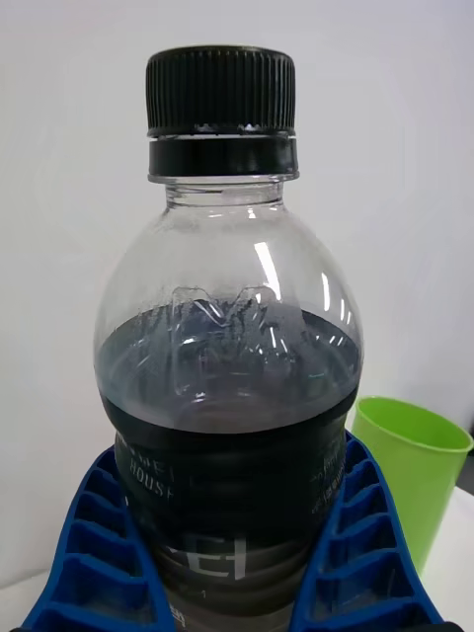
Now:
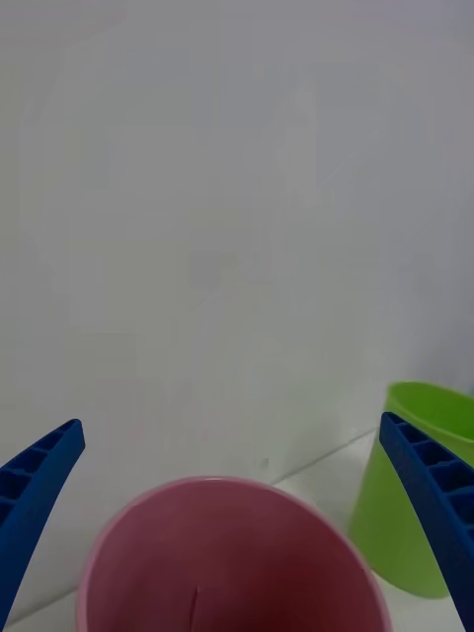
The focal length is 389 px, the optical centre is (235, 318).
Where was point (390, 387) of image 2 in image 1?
[361, 403]
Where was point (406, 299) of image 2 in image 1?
[385, 328]
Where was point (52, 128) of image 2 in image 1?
[89, 196]
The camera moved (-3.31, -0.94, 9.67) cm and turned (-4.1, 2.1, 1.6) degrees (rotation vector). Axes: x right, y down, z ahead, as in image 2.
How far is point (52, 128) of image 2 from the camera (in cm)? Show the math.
Same point in image 1: (89, 196)
Lens distortion: small
With the camera's turn undone = (89, 196) rotated by (4.1, -2.1, -1.6) degrees = (65, 167)
Shift in y = 167 - 128 = 39 px
Pixels from centre = 167 - 318 = -151 px
Depth = (focal length · move down - pixels from centre · move ahead) / shift = (389 · (-0.94) - (-151) · 9.67) / 39 = (-365.66 - (-1460.17)) / 39 = 1094.51 / 39 = 28.1 cm
